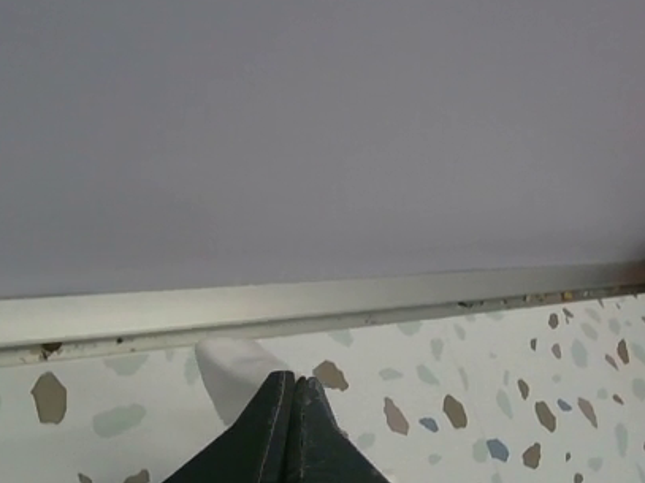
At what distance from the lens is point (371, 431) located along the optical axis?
0.296 metres

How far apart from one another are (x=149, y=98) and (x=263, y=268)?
0.139 m

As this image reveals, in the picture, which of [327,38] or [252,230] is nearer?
[327,38]

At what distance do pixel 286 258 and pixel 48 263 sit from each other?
4.31 inches

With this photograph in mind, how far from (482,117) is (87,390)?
19.0cm

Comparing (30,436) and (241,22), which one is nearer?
(241,22)

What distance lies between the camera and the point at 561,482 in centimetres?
34.0

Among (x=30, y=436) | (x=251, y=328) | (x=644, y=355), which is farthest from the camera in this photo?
(x=644, y=355)

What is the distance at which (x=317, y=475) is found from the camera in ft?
0.274

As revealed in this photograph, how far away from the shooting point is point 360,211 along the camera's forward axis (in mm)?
286

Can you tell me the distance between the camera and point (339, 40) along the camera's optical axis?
0.602ft

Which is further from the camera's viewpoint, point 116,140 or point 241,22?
point 116,140

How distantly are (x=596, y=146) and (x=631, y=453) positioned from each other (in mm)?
208

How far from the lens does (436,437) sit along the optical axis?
1.029 feet

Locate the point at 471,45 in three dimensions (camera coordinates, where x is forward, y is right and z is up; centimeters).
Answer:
(20.5, 4.8, 6.4)

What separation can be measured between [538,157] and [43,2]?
0.224 m

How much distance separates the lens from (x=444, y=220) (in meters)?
0.328

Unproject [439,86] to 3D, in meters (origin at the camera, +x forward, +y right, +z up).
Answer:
(0.219, 0.041, 0.054)

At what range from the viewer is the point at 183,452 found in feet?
0.812

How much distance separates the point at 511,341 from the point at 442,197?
13.0cm

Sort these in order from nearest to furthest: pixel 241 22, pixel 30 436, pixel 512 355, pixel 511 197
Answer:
pixel 241 22 < pixel 30 436 < pixel 511 197 < pixel 512 355

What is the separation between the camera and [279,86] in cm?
19.3

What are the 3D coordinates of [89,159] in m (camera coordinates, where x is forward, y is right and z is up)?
(0.196, -0.073, 0.026)
